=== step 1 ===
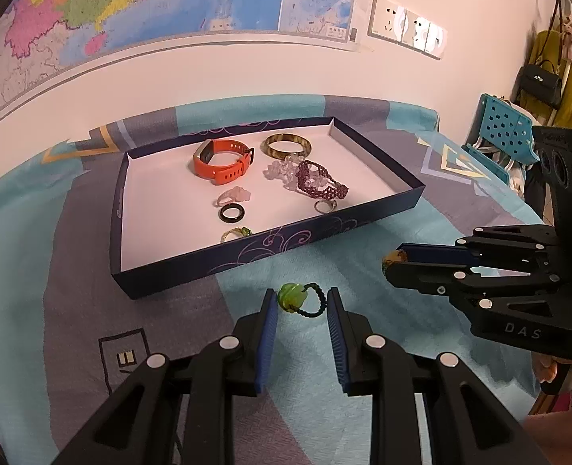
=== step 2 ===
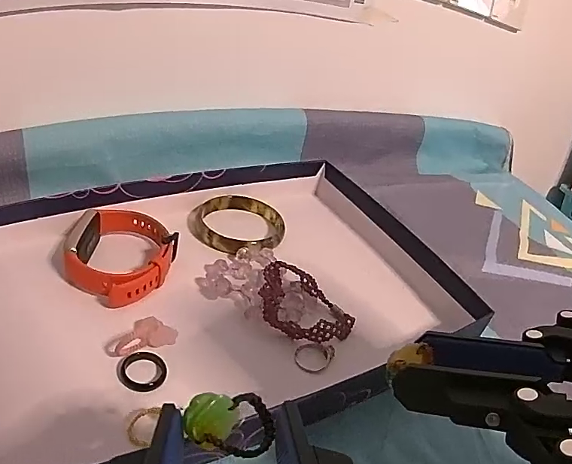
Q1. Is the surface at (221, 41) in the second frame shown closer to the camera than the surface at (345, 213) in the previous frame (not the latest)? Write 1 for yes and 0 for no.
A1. 0

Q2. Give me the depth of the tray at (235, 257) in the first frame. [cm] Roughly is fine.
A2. Around 17 cm.

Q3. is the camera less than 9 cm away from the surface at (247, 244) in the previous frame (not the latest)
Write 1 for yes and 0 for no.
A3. 0

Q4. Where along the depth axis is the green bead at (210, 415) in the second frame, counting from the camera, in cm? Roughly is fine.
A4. Around 11 cm.

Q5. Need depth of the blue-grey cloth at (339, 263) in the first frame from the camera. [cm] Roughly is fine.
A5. Around 19 cm.

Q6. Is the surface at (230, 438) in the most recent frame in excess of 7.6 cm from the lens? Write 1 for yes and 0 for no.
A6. 1

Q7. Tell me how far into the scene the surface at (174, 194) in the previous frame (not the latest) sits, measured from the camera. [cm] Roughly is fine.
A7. Around 23 cm.

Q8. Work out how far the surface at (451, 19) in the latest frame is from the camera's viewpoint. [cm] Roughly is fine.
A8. Around 48 cm.

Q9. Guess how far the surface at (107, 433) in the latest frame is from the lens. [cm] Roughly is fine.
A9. Around 17 cm.

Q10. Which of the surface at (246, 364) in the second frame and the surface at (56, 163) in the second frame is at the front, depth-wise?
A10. The surface at (246, 364) in the second frame.

